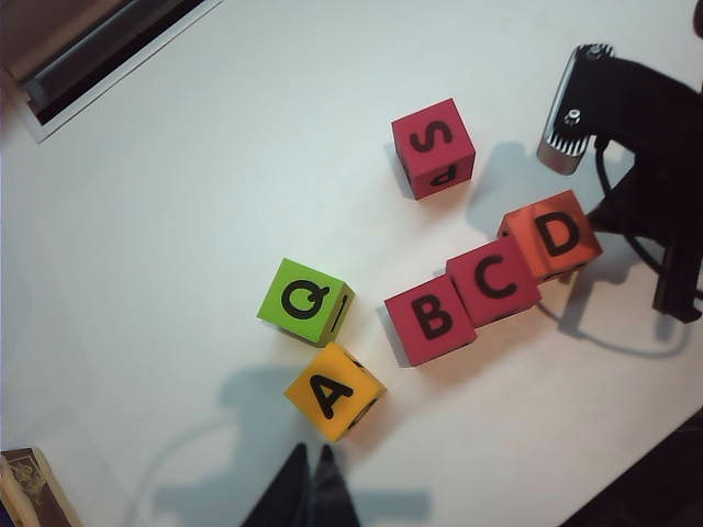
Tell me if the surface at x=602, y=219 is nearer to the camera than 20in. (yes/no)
yes
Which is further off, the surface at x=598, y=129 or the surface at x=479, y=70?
the surface at x=479, y=70
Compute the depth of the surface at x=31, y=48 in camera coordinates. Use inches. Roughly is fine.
approx. 20in
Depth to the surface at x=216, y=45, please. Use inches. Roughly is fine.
approx. 19in
